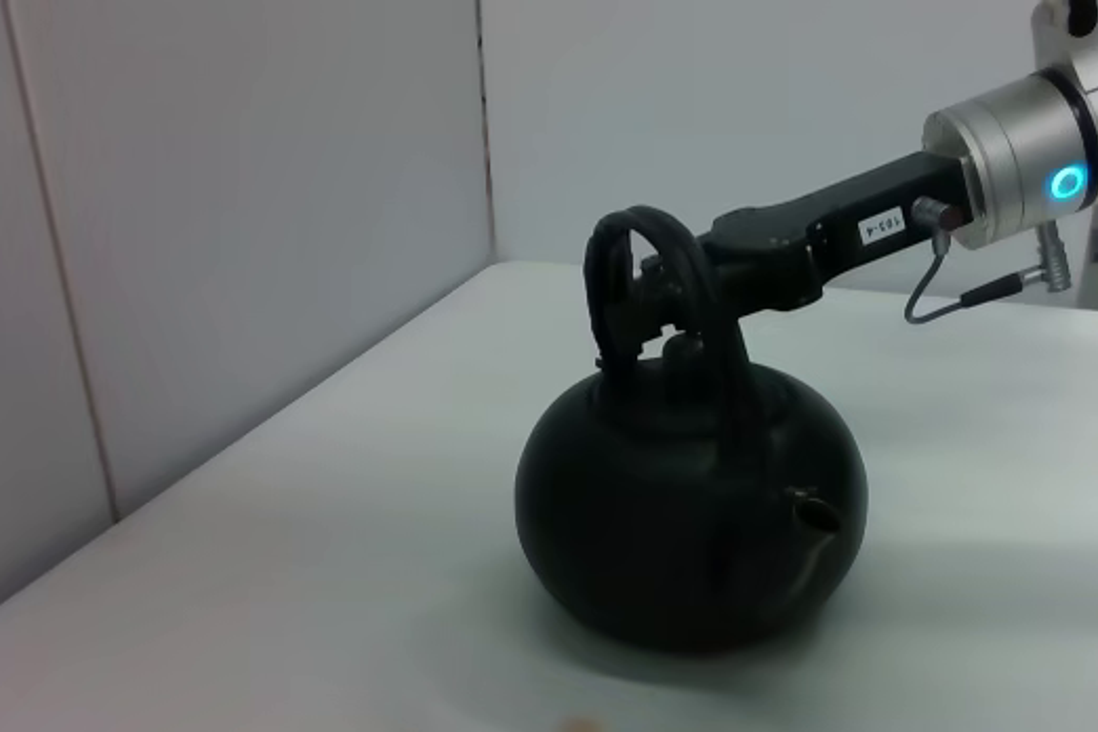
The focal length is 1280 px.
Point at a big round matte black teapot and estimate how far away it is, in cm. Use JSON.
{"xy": [693, 499], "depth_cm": 42.8}
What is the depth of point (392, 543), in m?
0.55
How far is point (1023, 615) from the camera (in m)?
0.50
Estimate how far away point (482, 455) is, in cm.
63.0
